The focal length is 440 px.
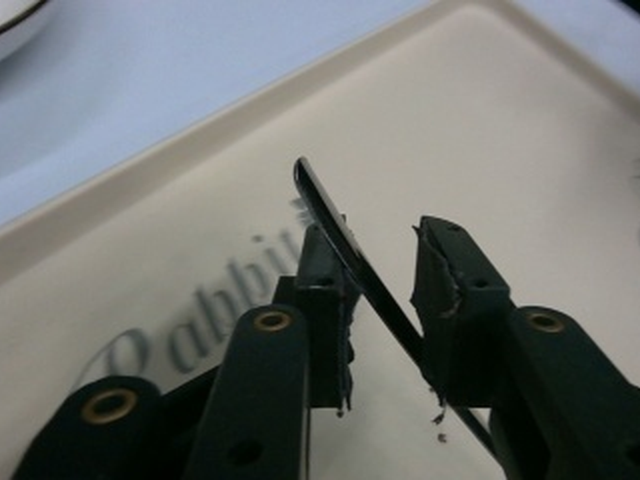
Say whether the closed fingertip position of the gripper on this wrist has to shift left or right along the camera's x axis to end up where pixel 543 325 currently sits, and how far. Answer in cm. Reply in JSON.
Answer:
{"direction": "right", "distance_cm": 2.2}

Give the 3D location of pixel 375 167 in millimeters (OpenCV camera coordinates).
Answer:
(23, -31, 182)

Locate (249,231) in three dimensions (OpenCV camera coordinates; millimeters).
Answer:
(-24, -3, 147)

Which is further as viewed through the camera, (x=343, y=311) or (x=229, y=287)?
(x=229, y=287)

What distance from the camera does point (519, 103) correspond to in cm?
25.0

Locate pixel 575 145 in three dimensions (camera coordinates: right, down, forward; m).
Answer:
(0.150, -0.056, 0.246)

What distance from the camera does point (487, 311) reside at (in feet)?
0.240

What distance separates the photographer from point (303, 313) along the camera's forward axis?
7.5 cm

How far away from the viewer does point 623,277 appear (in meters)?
0.197

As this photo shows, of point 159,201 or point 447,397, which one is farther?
point 159,201

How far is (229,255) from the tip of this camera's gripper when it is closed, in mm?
52

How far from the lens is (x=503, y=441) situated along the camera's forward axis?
0.234 ft

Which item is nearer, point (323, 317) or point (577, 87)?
point (323, 317)

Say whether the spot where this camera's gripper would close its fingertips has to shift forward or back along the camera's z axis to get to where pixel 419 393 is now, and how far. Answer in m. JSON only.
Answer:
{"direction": "forward", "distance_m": 0.022}

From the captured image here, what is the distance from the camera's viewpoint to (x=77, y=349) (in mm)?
113

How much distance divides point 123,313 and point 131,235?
0.025m

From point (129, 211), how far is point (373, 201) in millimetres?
87

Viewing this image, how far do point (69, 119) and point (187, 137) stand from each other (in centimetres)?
4.2

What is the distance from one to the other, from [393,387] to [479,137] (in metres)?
0.144

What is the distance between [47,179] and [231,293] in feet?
0.220

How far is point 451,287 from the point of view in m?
0.077

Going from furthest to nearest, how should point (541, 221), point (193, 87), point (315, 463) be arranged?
point (541, 221) → point (193, 87) → point (315, 463)

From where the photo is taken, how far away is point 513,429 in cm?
6.9

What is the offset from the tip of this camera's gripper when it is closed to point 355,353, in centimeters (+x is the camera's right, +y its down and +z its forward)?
(-0.4, 2.8, 2.3)

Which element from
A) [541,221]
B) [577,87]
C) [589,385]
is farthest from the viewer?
[577,87]

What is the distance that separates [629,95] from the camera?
28.2 cm

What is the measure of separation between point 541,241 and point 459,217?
0.142ft
